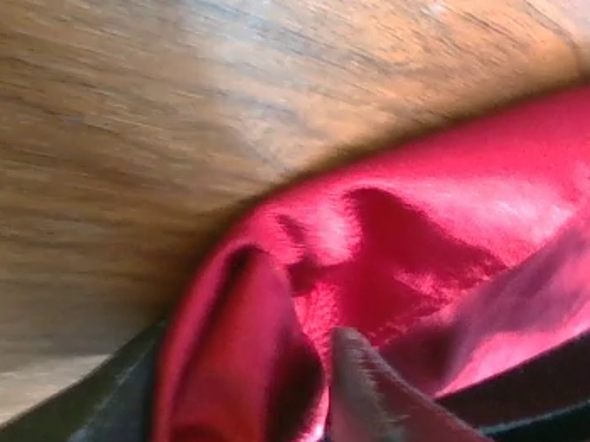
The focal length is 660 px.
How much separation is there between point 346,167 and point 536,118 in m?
0.049

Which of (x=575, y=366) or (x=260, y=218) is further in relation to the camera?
(x=575, y=366)

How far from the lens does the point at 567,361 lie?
0.169 m

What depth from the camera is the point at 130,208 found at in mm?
118

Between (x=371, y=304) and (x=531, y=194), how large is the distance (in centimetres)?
4.5

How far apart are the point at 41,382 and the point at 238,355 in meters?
0.044

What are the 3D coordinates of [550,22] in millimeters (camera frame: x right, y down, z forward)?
(54, -42, 140)

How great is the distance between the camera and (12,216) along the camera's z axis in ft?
0.350

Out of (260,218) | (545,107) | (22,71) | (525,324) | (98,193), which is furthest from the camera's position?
(525,324)

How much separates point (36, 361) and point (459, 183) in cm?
9.7

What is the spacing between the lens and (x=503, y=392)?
0.580 ft

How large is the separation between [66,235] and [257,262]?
3.9 cm

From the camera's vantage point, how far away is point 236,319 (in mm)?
132

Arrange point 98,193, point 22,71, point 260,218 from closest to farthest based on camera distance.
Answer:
point 22,71
point 98,193
point 260,218

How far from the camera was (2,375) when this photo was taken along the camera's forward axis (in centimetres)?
13.1

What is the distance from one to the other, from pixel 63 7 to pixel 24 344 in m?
0.071

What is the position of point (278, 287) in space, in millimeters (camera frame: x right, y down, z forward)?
(-3, 14, 140)

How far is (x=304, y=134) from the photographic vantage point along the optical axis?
12.7cm

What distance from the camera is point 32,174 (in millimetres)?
103

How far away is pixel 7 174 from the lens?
0.101 m

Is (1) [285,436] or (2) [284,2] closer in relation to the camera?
(2) [284,2]

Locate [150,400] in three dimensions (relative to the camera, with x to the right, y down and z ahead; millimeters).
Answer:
(-26, 33, 118)
